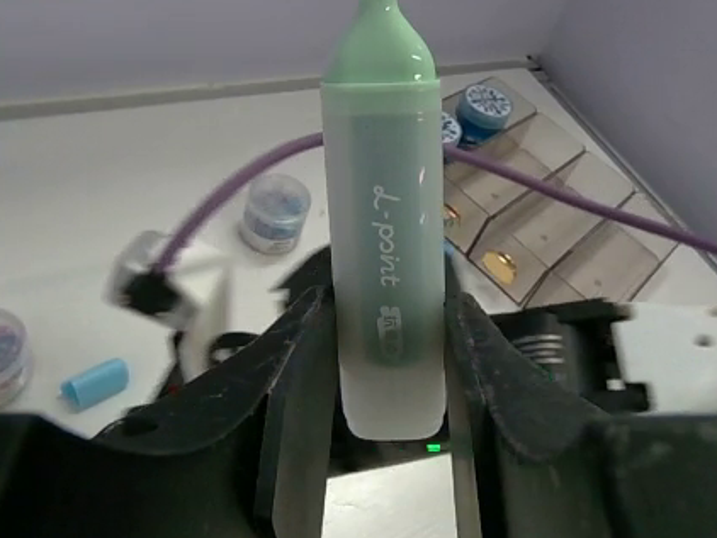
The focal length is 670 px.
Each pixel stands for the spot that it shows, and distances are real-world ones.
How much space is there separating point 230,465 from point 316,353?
48 mm

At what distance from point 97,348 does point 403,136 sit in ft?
1.545

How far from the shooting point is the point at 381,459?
1.036 ft

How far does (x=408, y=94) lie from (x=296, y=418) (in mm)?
63

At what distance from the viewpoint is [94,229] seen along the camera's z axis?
0.606 m

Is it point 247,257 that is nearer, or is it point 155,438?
point 155,438

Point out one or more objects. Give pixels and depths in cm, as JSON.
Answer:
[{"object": "marker", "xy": [383, 255], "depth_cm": 13.5}, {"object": "green highlighter", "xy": [381, 189], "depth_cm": 13.0}]

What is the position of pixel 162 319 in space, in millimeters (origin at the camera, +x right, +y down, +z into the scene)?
(-87, 22, 307)

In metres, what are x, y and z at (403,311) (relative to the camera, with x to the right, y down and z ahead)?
(0.010, 0.009, 0.140)

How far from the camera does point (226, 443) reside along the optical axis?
6.8cm

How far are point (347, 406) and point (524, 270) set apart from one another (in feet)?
1.723

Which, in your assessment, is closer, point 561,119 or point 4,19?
point 4,19

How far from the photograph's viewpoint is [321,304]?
0.133 meters

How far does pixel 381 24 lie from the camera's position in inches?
4.81

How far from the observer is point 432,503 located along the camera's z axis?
1.733ft

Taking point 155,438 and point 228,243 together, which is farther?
point 228,243

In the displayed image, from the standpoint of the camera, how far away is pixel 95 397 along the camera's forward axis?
0.509 m

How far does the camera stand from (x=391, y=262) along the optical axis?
5.33 inches
